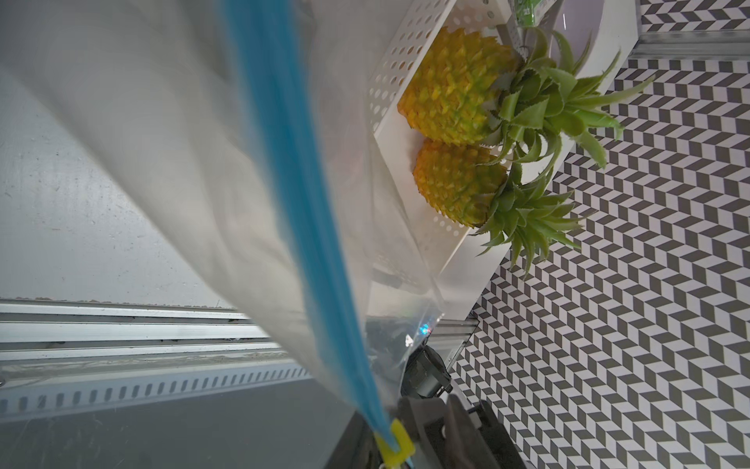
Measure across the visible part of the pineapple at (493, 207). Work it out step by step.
Actual span ≈ 19.5 cm
Endpoints: (420, 192), (578, 225)
Span in pixels = √((578 − 420)² + (225 − 192)²) = 161 px
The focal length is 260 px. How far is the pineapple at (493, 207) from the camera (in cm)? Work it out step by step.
Depth = focal length × actual span ÷ span in pixels = 260 × 19.5 ÷ 161 = 31.5 cm
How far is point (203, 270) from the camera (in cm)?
28.2
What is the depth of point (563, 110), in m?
0.204
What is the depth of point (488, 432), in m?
0.236
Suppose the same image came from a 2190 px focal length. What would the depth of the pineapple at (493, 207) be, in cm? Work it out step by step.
Depth = focal length × actual span ÷ span in pixels = 2190 × 19.5 ÷ 161 = 265.2 cm
